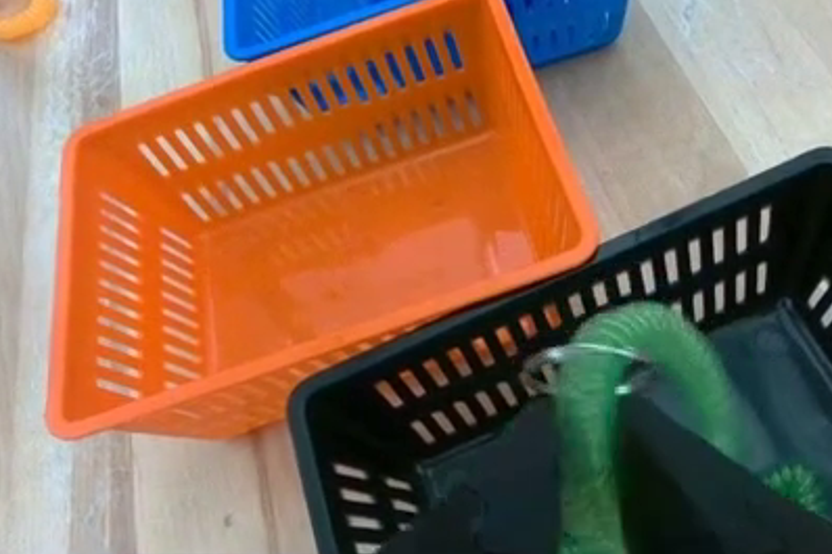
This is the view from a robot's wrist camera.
From the camera's view, to sweep the orange keychain away from the gripper, do you sweep to the left? yes
Would pushing the orange keychain toward the gripper mean moving it rightward in the camera's view? yes
If the image were rotated by four quarter turns, would the black basket at (795, 249) sit on the right or left? right
